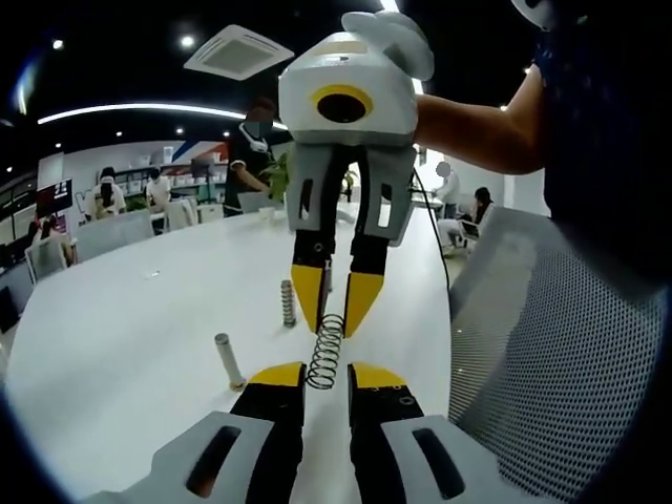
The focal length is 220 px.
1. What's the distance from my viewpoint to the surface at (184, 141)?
approximately 346.5 centimeters
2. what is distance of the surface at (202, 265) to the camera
approximately 46.8 centimeters
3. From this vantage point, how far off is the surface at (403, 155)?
approximately 12.8 centimeters
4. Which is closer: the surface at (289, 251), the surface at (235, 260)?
the surface at (235, 260)
